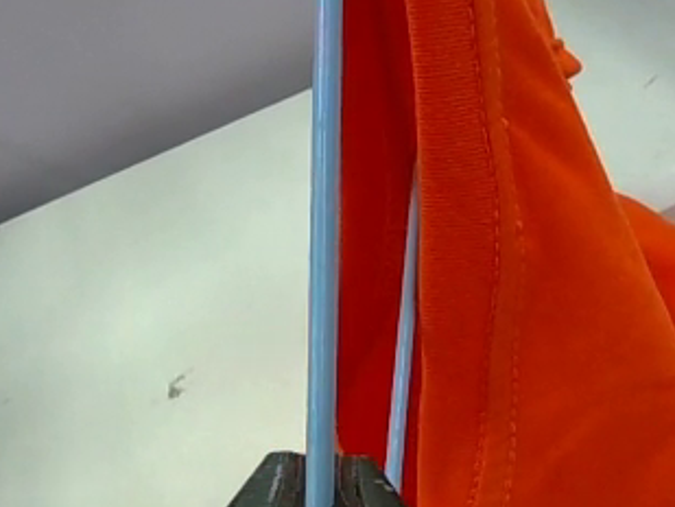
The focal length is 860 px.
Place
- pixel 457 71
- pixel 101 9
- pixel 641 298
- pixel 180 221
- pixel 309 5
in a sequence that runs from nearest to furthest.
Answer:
pixel 457 71 → pixel 641 298 → pixel 180 221 → pixel 101 9 → pixel 309 5

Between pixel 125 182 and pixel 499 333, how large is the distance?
55.5cm

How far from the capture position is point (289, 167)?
2.110 ft

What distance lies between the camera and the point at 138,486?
0.435 m

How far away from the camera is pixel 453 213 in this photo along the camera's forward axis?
0.573ft

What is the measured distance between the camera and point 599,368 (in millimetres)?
214

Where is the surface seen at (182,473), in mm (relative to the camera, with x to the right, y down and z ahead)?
(-80, 113, 433)

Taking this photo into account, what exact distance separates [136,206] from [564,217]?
501mm

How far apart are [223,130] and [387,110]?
54.7cm

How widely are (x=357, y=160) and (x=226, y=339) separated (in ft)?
1.114

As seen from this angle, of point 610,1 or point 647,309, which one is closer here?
point 647,309

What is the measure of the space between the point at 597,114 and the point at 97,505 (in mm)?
401

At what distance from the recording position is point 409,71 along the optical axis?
0.597 feet

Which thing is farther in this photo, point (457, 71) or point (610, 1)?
point (610, 1)

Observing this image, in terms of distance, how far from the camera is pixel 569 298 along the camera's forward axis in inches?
8.15

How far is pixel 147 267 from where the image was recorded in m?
0.591

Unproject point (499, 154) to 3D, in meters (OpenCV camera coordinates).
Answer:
(0.032, -0.020, 0.177)

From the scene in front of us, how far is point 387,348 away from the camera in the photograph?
19.5cm

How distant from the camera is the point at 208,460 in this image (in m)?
0.437

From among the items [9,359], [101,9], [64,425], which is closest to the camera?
[64,425]

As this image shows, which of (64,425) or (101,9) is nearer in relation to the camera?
(64,425)

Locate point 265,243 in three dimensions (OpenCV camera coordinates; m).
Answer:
(-0.048, -0.006, 0.575)

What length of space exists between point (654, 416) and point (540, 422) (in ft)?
0.121
